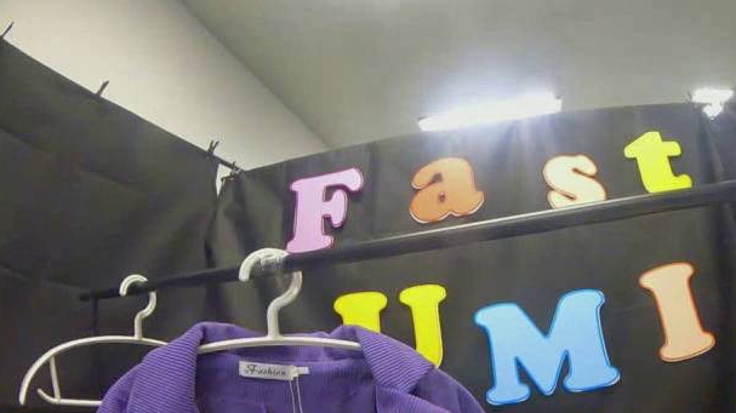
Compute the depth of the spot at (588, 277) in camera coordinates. 0.86 metres.
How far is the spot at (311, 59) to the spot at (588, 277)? 2.43 metres.
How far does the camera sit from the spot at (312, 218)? 1.28 metres.
